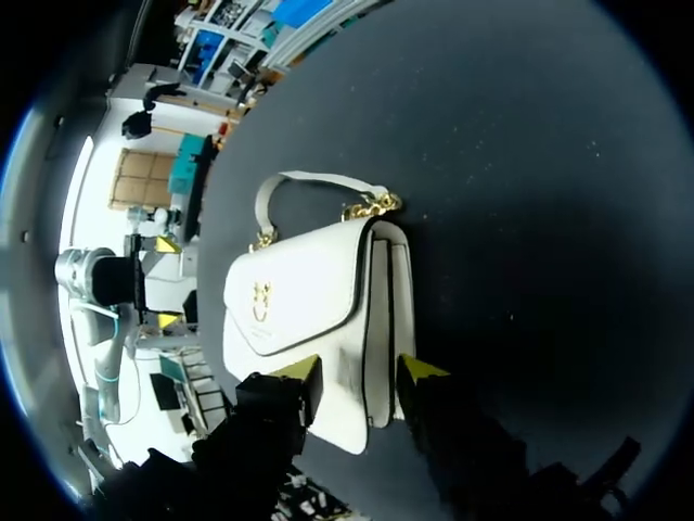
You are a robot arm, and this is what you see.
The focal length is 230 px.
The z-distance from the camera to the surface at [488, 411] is four inches.
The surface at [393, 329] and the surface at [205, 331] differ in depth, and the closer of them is the surface at [393, 329].
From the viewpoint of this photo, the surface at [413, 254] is six inches away.
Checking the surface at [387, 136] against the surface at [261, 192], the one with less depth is the surface at [387, 136].
